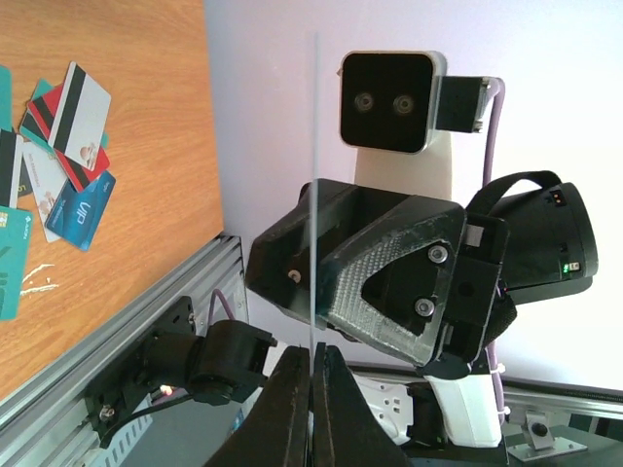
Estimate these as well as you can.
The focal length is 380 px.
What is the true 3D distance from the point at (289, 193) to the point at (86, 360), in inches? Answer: roughly 16.2 inches
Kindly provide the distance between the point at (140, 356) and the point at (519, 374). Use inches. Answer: roughly 26.8 inches
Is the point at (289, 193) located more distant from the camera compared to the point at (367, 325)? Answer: yes
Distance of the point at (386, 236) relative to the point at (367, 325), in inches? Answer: roughly 1.1 inches
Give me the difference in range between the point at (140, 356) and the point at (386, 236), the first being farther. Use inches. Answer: roughly 12.7 inches
